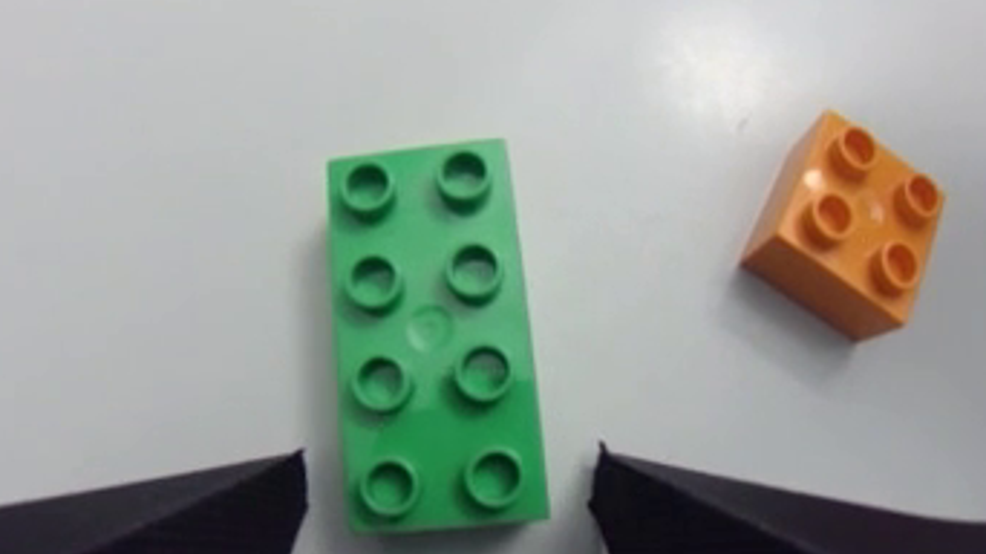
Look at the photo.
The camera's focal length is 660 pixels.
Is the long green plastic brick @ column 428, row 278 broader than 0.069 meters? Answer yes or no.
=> no
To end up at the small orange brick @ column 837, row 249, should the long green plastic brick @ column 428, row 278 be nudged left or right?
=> right
